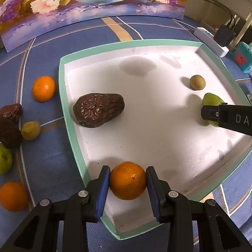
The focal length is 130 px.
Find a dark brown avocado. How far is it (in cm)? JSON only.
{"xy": [98, 110], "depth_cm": 12.5}
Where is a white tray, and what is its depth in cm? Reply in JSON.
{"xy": [65, 87], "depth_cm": 14.0}
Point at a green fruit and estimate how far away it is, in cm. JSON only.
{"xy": [212, 101], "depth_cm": 14.2}
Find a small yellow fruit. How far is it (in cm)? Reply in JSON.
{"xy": [31, 130], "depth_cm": 12.3}
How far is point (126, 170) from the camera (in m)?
0.105
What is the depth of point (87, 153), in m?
0.136
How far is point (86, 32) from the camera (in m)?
0.211
